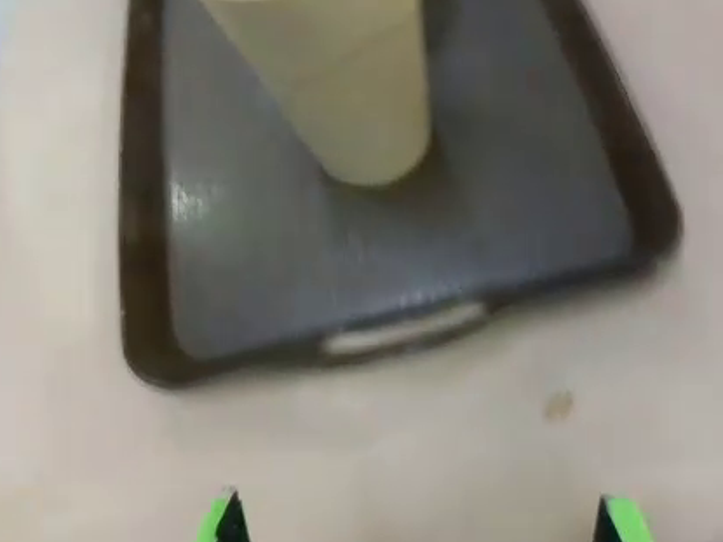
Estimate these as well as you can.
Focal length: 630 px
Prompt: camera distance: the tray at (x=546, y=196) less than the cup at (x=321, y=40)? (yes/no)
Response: No

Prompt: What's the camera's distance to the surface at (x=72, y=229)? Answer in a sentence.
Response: In this image, the depth of the surface at (x=72, y=229) is roughly 38.4 centimetres.

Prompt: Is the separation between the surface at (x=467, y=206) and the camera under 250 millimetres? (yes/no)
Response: No

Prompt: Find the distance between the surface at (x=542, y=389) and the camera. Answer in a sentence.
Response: The distance between the lens and the surface at (x=542, y=389) is 28.7 centimetres.

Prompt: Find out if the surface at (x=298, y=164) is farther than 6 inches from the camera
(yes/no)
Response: Yes

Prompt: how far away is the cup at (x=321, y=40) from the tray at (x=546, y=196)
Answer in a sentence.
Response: The vector from the tray at (x=546, y=196) to the cup at (x=321, y=40) has a length of 15.5 centimetres.

